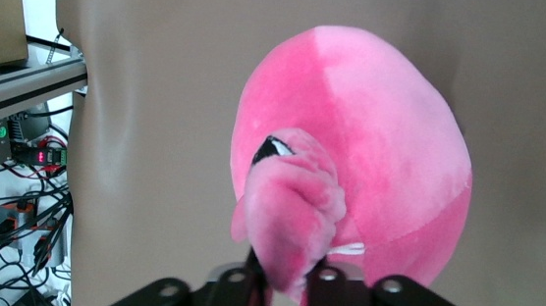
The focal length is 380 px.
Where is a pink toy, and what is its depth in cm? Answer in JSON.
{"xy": [358, 178], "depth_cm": 15.2}
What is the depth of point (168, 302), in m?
0.104
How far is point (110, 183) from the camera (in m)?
0.675
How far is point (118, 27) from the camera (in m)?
0.583
